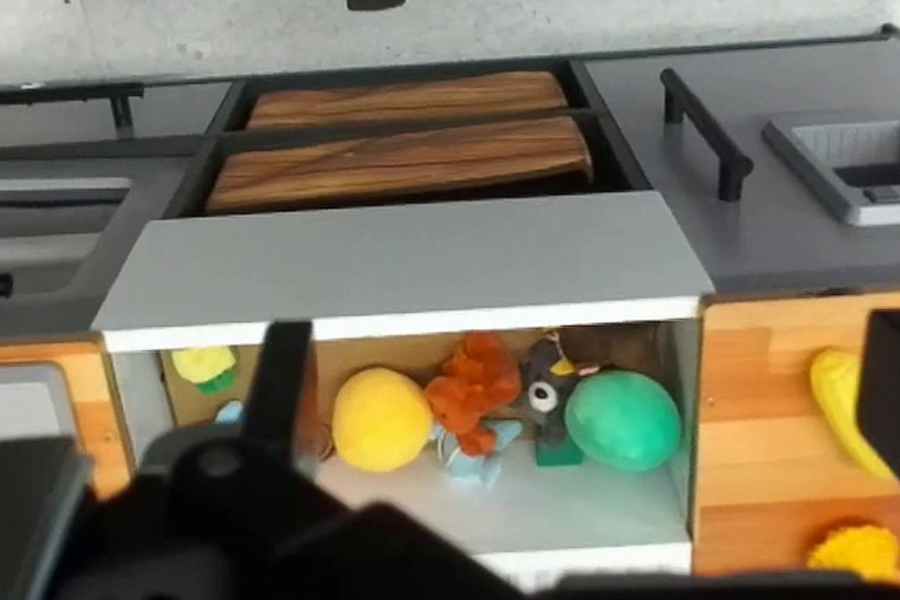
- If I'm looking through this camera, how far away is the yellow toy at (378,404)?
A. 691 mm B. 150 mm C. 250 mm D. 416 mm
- A
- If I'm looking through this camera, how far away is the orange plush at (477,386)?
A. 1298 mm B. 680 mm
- B
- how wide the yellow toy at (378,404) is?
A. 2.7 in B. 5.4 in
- A
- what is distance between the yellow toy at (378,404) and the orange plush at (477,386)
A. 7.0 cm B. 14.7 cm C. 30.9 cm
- A
